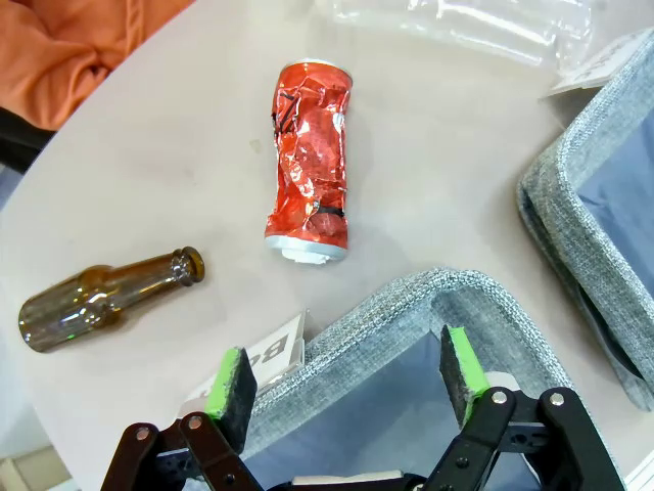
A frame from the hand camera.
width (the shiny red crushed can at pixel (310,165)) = 41 millimetres
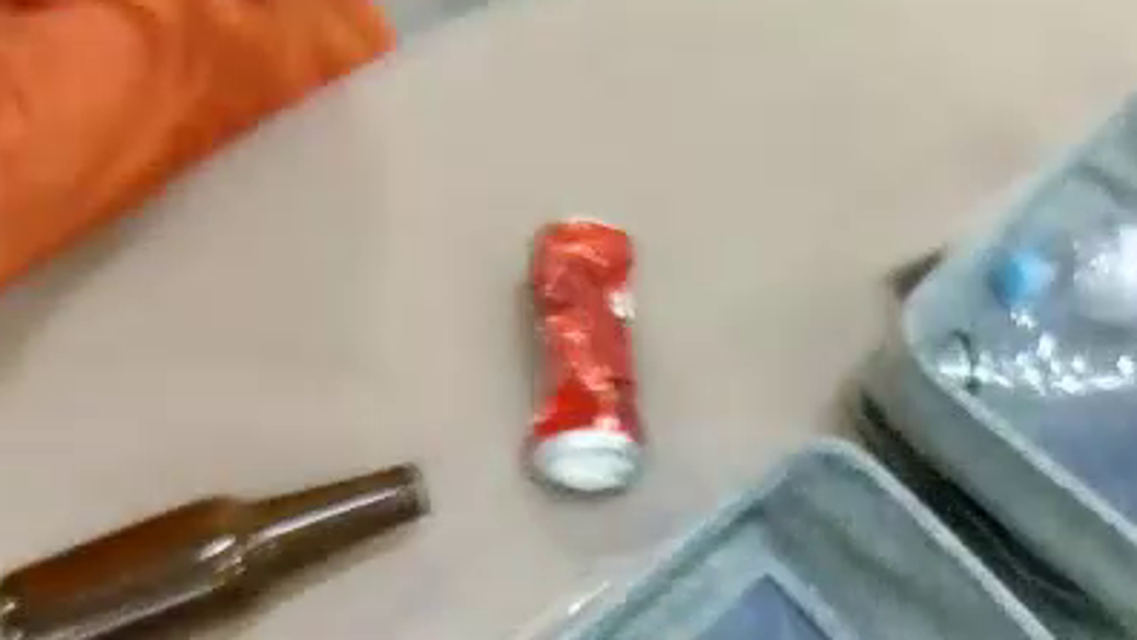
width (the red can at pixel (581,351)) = 46 millimetres
